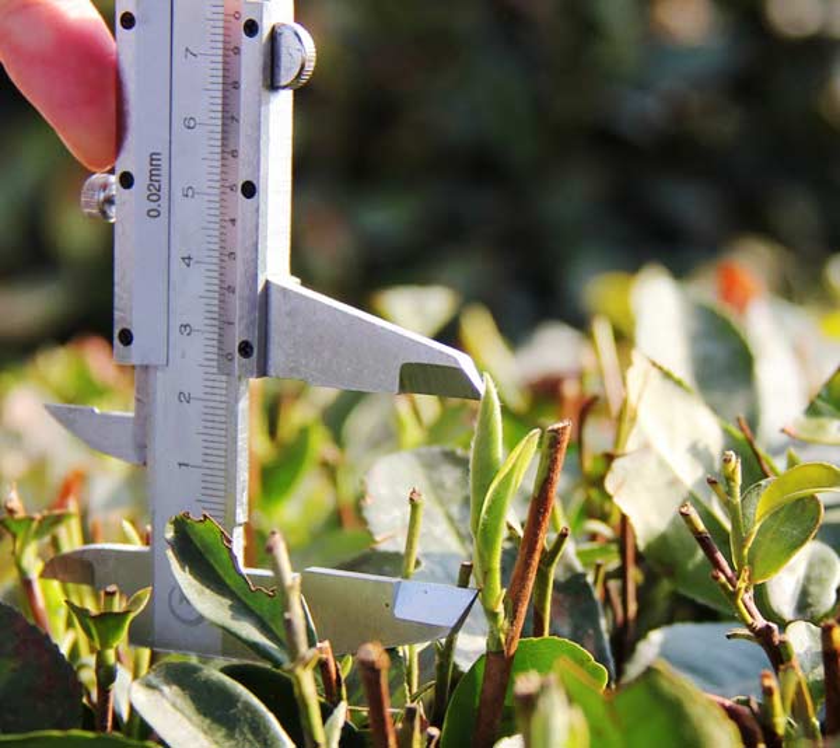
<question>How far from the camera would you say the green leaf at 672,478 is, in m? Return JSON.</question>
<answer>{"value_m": 0.310}</answer>
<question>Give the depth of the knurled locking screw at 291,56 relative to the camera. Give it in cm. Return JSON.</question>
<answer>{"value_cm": 29.5}</answer>
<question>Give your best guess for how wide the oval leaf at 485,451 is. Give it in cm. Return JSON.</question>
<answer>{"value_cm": 0.4}</answer>
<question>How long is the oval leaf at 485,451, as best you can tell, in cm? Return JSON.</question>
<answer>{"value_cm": 2.2}</answer>
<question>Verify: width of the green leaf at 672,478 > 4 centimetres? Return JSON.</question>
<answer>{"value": false}</answer>
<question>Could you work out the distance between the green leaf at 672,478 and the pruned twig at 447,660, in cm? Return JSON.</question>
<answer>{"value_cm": 5.4}</answer>
